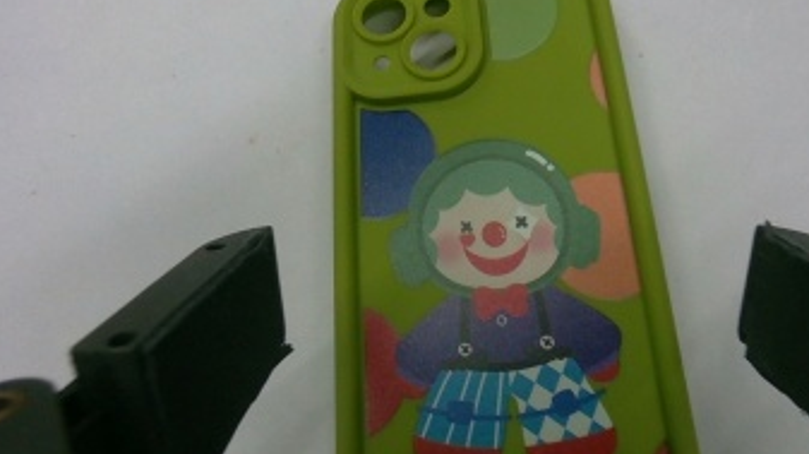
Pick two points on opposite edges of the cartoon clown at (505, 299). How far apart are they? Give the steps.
Real size ≈ 7.3 cm
Edges: (505, 142), (505, 438)
Size in the image = 438 - 142 = 296 px
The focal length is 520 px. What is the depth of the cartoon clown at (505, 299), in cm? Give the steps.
Depth = focal length * real size / size in the image = 520 * 7.3 / 296 = 12.8 cm
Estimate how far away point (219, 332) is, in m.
0.073
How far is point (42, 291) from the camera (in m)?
0.142
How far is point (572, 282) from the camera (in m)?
0.128
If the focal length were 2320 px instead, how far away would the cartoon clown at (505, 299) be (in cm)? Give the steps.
Depth = focal length * real size / size in the image = 2320 * 7.3 / 296 = 57.2 cm
